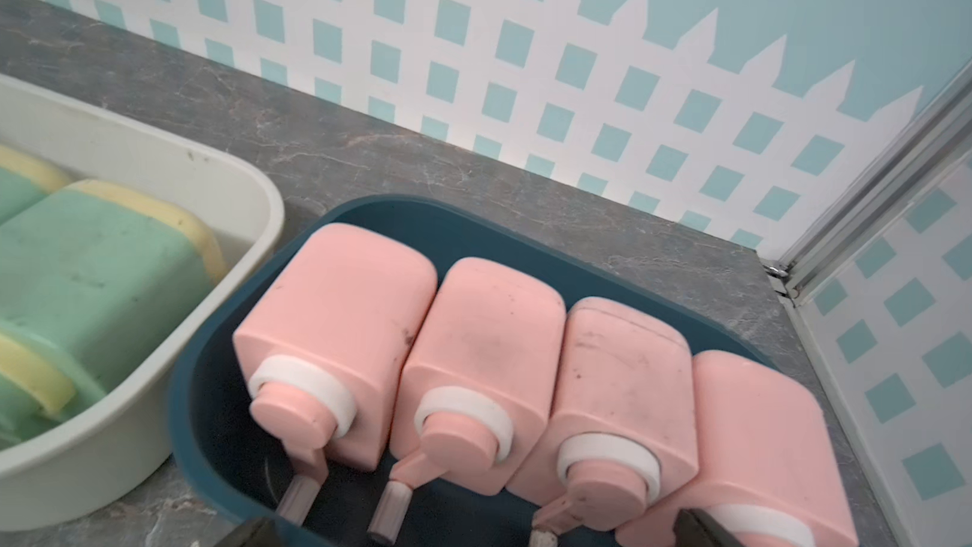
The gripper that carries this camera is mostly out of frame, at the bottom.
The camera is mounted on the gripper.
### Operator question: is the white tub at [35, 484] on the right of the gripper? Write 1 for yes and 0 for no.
0

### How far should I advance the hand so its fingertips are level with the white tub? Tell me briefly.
21 millimetres from the fingertips.

